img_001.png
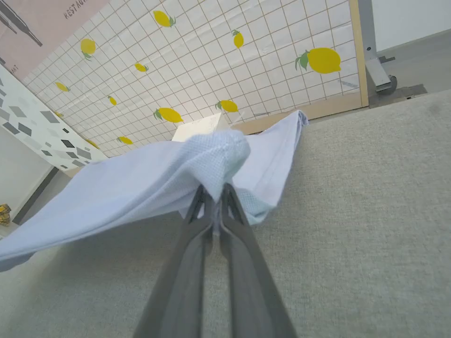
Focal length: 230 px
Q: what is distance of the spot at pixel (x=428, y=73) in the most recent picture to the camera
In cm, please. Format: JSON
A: {"value_cm": 73.7}
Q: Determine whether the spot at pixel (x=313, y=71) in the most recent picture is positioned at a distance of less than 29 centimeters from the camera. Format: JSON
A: {"value": false}
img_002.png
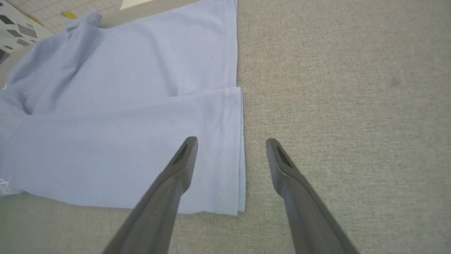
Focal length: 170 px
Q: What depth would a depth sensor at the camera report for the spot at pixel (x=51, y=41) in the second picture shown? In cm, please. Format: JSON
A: {"value_cm": 35.1}
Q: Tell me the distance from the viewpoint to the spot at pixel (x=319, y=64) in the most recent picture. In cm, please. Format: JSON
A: {"value_cm": 17.4}
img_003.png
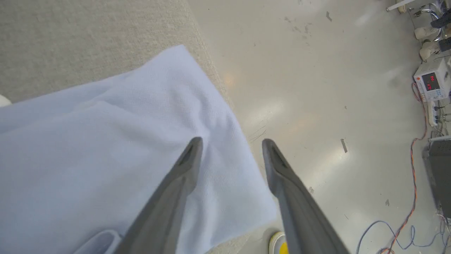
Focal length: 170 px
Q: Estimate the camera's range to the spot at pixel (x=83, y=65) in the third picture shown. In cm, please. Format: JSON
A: {"value_cm": 13.5}
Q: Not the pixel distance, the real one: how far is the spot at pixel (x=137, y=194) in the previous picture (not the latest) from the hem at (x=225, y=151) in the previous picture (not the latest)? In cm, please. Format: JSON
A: {"value_cm": 10.1}
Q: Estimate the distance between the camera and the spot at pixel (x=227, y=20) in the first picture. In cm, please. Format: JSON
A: {"value_cm": 64.9}
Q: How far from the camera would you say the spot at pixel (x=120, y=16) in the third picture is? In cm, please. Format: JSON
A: {"value_cm": 15.2}
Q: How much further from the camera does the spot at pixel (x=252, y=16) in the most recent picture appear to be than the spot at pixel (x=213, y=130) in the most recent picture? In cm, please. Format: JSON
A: {"value_cm": 24.5}
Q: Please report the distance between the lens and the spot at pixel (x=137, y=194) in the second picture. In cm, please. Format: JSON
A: {"value_cm": 17.4}
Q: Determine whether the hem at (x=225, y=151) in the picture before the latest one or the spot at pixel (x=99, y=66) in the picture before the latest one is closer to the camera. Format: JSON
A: {"value": "hem at (x=225, y=151) in the picture before the latest one"}
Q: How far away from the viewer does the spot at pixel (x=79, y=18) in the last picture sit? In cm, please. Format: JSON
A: {"value_cm": 13.6}
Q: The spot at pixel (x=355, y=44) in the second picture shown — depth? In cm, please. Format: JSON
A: {"value_cm": 17.3}
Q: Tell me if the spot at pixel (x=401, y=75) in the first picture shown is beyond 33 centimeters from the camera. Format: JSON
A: {"value": true}
